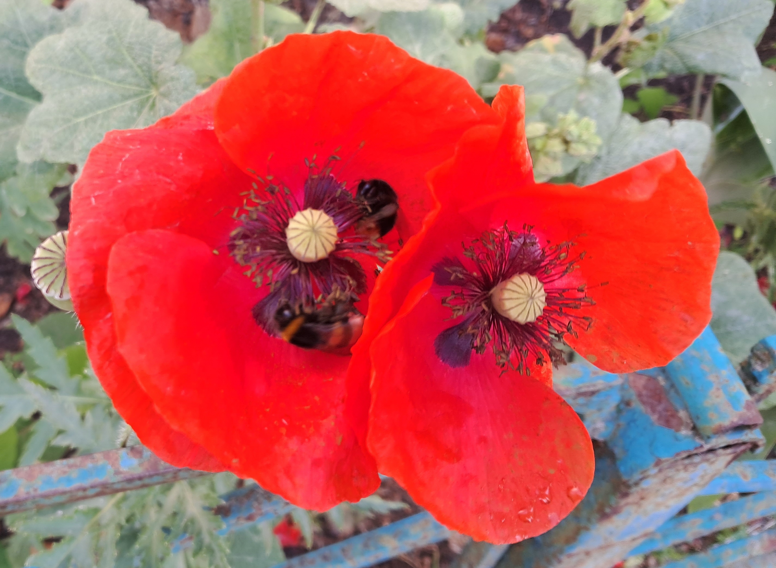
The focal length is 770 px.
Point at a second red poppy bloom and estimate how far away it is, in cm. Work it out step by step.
Pixel: (518, 320)
Opposite edges: (419, 504), (670, 152)
Span in the image = sqrt((670 - 419)^2 + (504 - 152)^2) = 432 px
Actual span ≈ 8.3 cm
Distance from the camera = focal length * actual span / span in the image = 770 * 8.3 / 432 = 14.8 cm
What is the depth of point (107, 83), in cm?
23.7
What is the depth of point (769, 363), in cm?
17.5
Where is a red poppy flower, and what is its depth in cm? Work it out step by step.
Pixel: (257, 253)
Opposite edges: (172, 463), (355, 36)
Span in the image = sqrt((355 - 172)^2 + (463 - 36)^2) = 465 px
Actual span ≈ 8.7 cm
Distance from the camera = focal length * actual span / span in the image = 770 * 8.7 / 465 = 14.4 cm
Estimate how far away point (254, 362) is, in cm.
15.5
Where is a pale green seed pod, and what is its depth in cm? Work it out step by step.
Pixel: (53, 270)
Opposite edges: (49, 237), (57, 307)
Span in the image = sqrt((57 - 49)^2 + (307 - 237)^2) = 70 px
Actual span ≈ 1.5 cm
Distance from the camera = focal length * actual span / span in the image = 770 * 1.5 / 70 = 16.5 cm
